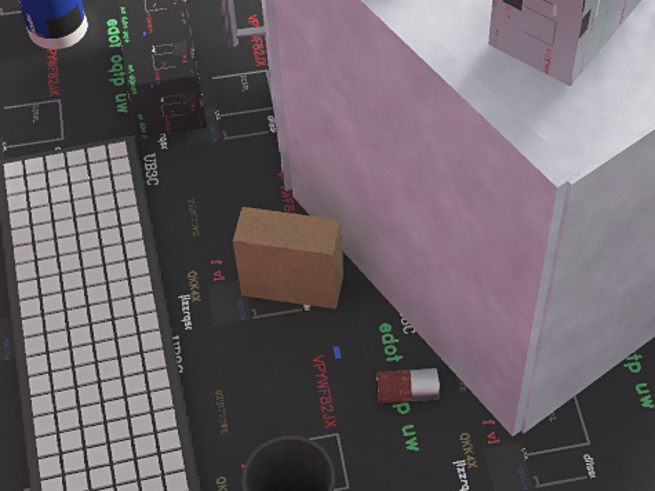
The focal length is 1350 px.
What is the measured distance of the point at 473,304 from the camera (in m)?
1.022

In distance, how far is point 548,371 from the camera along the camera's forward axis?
3.387 ft

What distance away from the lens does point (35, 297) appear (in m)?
1.176

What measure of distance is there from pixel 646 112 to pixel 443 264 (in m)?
0.237

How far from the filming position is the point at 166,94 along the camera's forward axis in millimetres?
1244

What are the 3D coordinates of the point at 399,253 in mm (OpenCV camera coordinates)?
(58, 6, 1096)

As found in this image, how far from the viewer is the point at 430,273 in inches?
41.80

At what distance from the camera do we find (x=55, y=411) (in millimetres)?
1114

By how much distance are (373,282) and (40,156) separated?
0.333 metres

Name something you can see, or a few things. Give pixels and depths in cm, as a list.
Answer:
- keyboard (98, 378): 112.9 cm
- box (288, 257): 112.0 cm

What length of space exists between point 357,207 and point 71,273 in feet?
0.858

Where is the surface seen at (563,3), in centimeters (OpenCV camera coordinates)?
(14.2, -14.6, 81.0)

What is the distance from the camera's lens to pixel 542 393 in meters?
1.061

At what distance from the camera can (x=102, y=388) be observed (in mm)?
1121

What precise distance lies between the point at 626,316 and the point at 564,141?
0.890 feet
